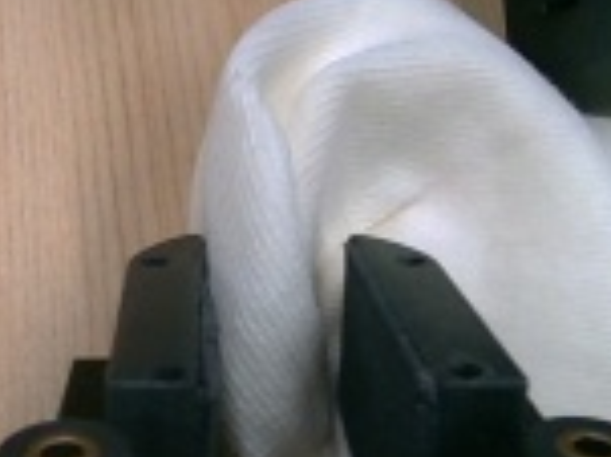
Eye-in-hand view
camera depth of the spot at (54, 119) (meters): 0.122
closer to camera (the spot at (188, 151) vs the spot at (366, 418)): spot at (366, 418)
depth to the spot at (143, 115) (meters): 0.126
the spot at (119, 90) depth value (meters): 0.127
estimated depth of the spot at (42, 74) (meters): 0.125
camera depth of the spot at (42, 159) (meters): 0.119
